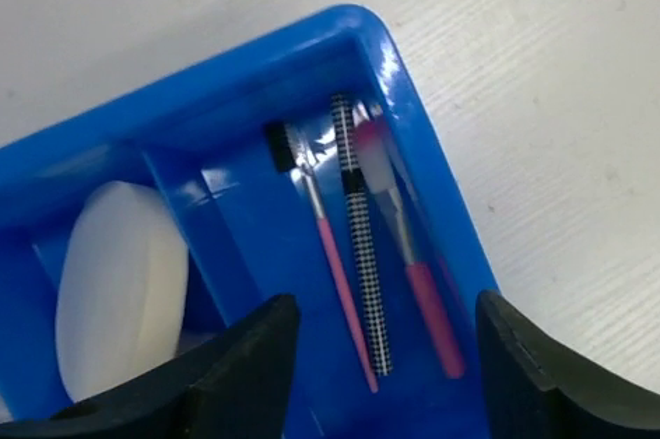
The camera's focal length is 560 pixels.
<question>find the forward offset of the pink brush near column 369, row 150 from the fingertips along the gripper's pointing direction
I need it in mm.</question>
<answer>Approx. 103 millimetres.</answer>
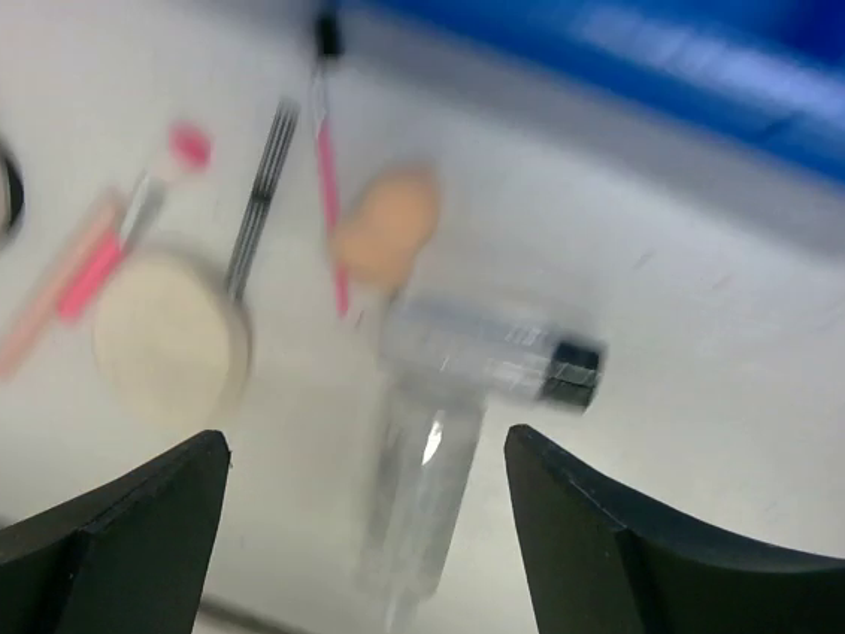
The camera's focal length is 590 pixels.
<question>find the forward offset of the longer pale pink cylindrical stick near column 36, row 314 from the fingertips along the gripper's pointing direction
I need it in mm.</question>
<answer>Approx. 142 millimetres.</answer>
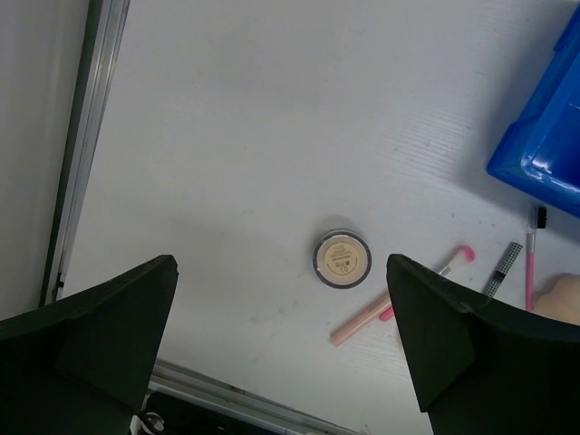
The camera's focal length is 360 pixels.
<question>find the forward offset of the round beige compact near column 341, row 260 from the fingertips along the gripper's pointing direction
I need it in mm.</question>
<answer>Approx. 122 millimetres.</answer>
